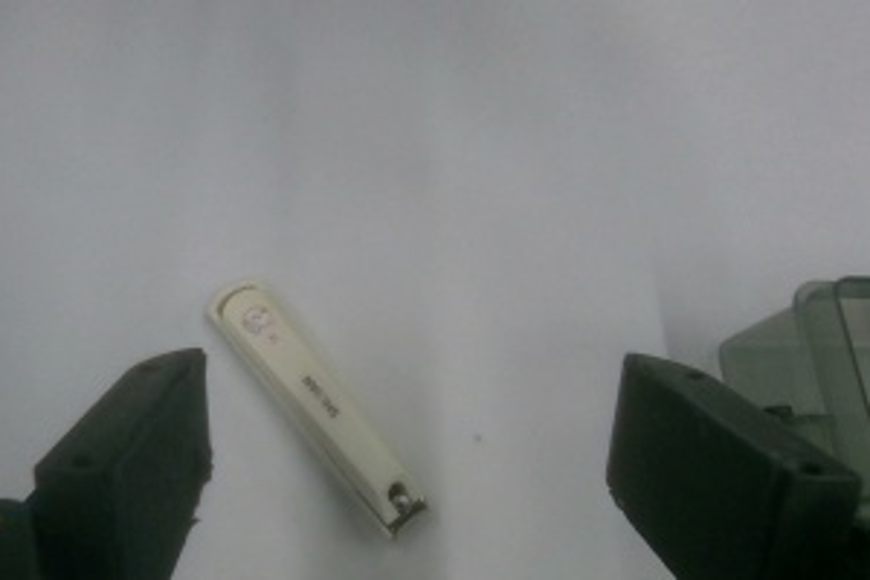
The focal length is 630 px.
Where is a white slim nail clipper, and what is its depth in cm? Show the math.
Pixel: (245, 311)
Endpoints: (227, 290), (408, 517)
Apparent span = sqrt((408 - 227)**2 + (517 - 290)**2) = 290 px
Real span ~ 7.0 cm
Depth = focal length * real span / apparent span = 630 * 7.0 / 290 = 15.2 cm
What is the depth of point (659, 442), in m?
0.089
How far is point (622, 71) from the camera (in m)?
0.199
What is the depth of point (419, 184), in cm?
17.6
